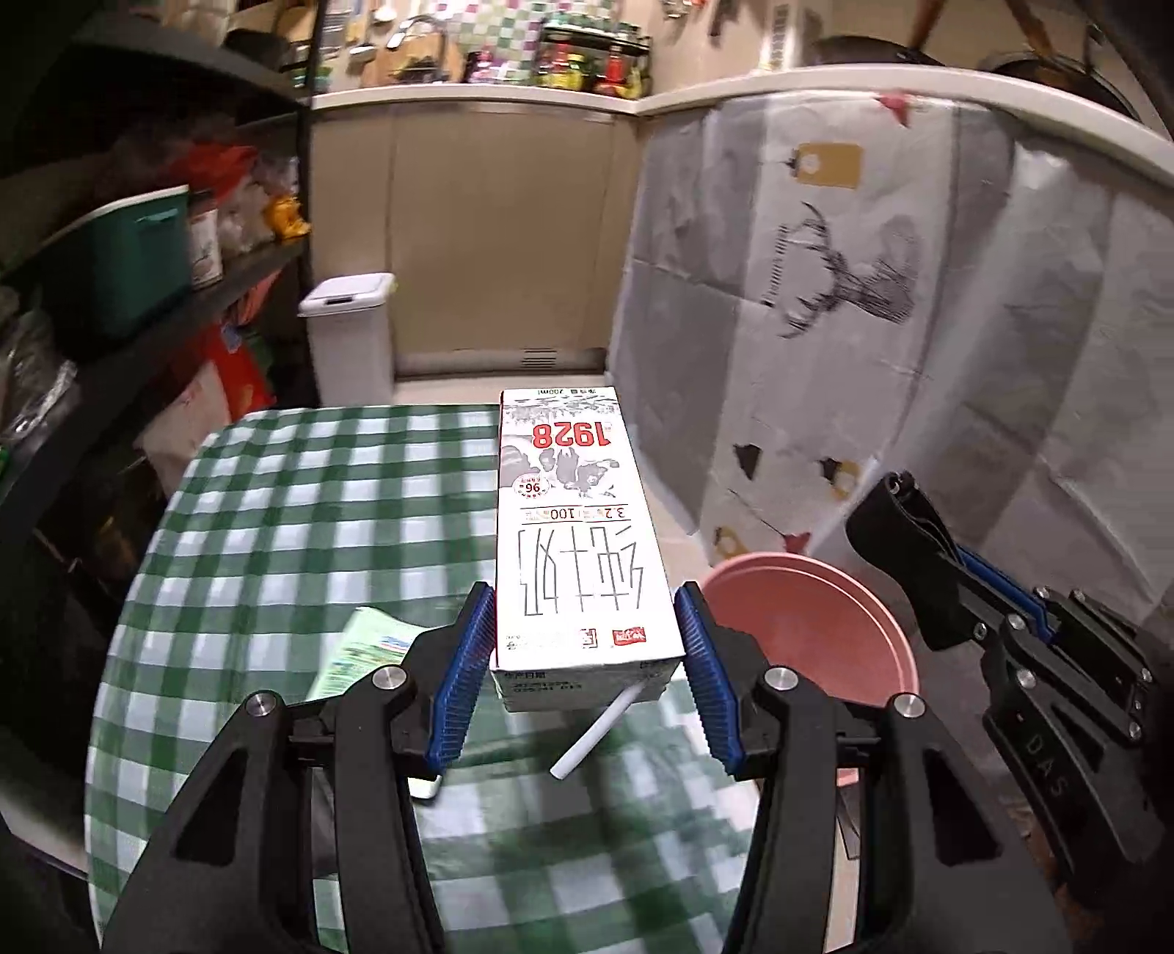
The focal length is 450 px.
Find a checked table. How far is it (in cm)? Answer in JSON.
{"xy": [293, 529], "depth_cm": 33.4}
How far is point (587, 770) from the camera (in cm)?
22.3
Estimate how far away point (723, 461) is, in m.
0.74
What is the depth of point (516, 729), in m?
0.24
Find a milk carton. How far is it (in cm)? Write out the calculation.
Pixel: (579, 543)
Opposite edges: (497, 551), (657, 545)
Apparent size = √((657 − 497)² + (551 − 545)²) = 160 px
Real size ≈ 4.6 cm
Distance = focal length × real size ÷ apparent size = 450 × 4.6 ÷ 160 = 12.9 cm
